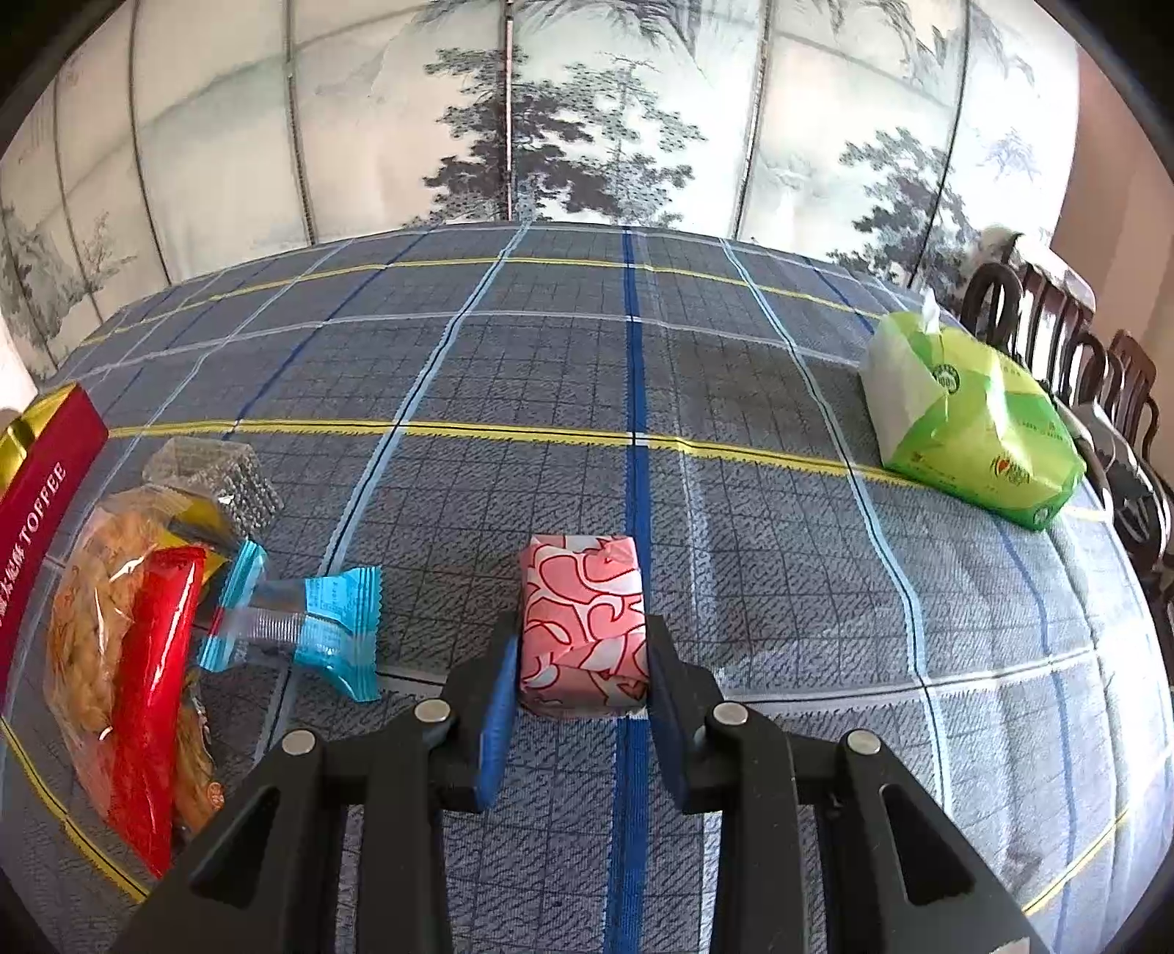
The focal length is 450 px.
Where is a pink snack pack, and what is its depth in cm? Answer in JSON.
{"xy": [585, 664], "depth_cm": 10.1}
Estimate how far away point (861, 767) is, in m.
0.055
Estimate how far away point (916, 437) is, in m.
0.161
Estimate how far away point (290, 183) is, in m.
0.658
